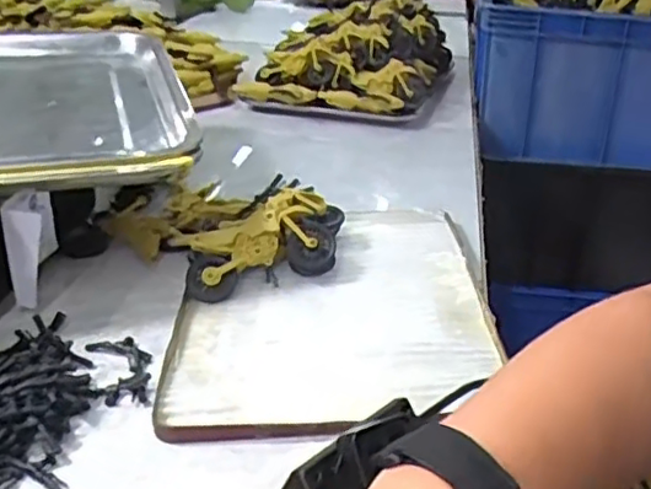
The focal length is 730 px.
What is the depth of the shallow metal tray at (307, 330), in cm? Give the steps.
Edges: (151, 417), (492, 316)
Physical size ≈ 28.3 cm
Size in the image = sqrt((492 - 151)^2 + (417 - 316)^2) = 356 px
Depth = focal length * physical size / size in the image = 730 * 28.3 / 356 = 58.0 cm
